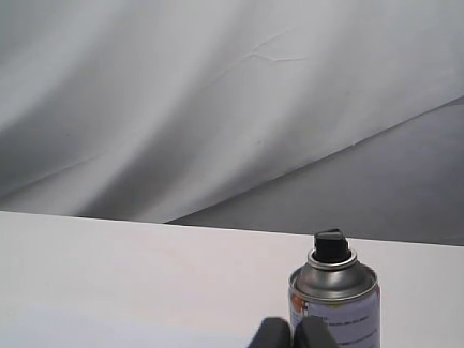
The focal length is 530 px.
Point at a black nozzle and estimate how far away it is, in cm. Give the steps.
Pixel: (331, 245)
Opposite edges: (315, 246), (347, 246)
Apparent size = 347 − 315 = 32 px
Actual size ≈ 2.1 cm
Distance = focal length × actual size ÷ apparent size = 530 × 2.1 ÷ 32 = 34.8 cm
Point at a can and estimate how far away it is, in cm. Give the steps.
Pixel: (335, 289)
Opposite edges: (289, 308), (379, 308)
Apparent size = 379 − 289 = 90 px
Actual size ≈ 5.7 cm
Distance = focal length × actual size ÷ apparent size = 530 × 5.7 ÷ 90 = 33.6 cm
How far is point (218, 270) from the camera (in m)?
0.662
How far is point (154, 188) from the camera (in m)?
1.069
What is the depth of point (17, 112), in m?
1.057
